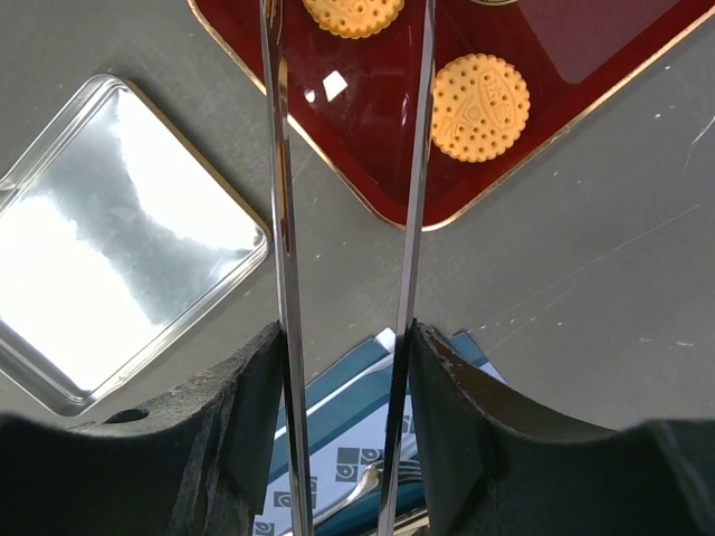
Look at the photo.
In the frame, are the jaws right or left of the orange cookie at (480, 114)? -> left
Must the red tray at (574, 49) go left or right to be in the horizontal centre of the picture? -> left
gripper goes 3 inches forward, fingertips past the red tray at (574, 49)? Return a boolean. -> false
